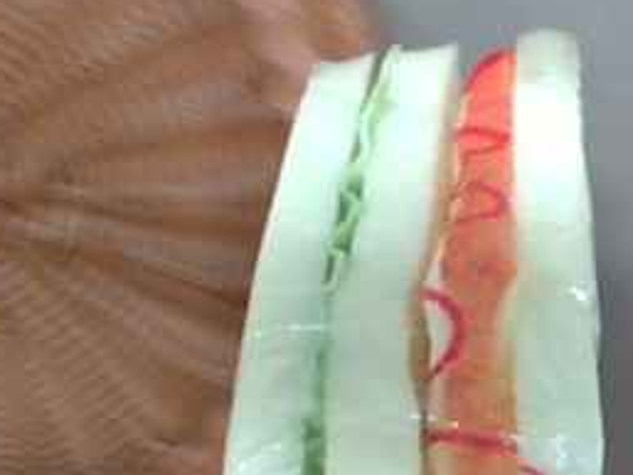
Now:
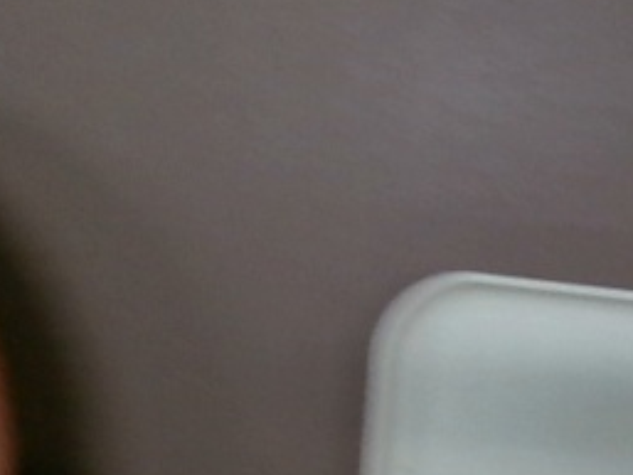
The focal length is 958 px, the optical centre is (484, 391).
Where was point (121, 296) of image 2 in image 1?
hidden
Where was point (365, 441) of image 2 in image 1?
out of view
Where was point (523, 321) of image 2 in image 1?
out of view
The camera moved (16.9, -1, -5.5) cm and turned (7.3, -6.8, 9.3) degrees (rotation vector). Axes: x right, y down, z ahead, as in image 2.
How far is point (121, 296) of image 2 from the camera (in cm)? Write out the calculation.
Same point in image 1: hidden, so can't triangulate
Estimated depth: about 36.0 cm
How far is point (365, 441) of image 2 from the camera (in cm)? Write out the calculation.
Same point in image 1: out of view, so can't triangulate
Estimated depth: about 35.9 cm
